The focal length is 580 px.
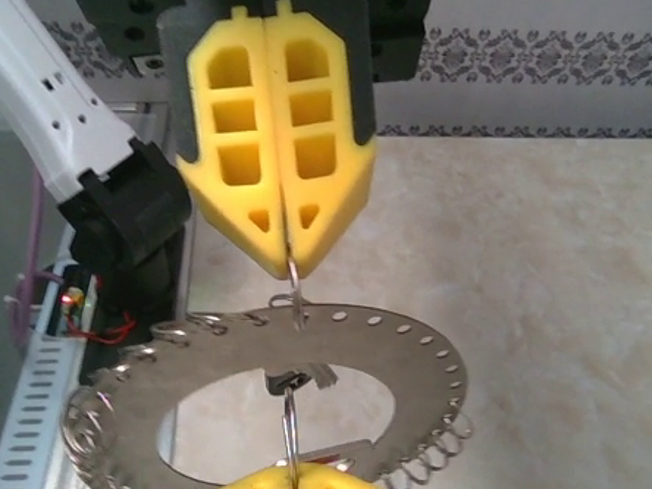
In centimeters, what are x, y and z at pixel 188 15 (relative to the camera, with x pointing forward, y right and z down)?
(14.5, -3.4, -5.7)

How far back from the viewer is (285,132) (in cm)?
14.4

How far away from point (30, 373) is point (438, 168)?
47.8 centimetres

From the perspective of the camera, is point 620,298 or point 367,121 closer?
point 367,121

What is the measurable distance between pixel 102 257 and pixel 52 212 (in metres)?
0.211

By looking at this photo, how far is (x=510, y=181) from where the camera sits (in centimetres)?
67.8

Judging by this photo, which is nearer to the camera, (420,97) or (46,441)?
(46,441)

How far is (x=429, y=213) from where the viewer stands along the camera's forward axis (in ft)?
2.054

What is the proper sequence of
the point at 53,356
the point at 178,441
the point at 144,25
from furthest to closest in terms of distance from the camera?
the point at 53,356
the point at 178,441
the point at 144,25

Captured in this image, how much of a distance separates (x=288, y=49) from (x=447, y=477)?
0.366m

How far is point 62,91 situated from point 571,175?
0.558 meters

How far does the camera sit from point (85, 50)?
0.675 meters

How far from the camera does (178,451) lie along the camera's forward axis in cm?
41.6

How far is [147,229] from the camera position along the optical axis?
0.415m

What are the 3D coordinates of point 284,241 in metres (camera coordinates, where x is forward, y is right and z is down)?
(0.145, -0.011, -0.001)

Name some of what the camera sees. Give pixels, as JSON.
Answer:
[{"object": "keyring", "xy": [411, 360]}]

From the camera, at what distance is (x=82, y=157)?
389 millimetres

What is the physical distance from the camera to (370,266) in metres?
0.565
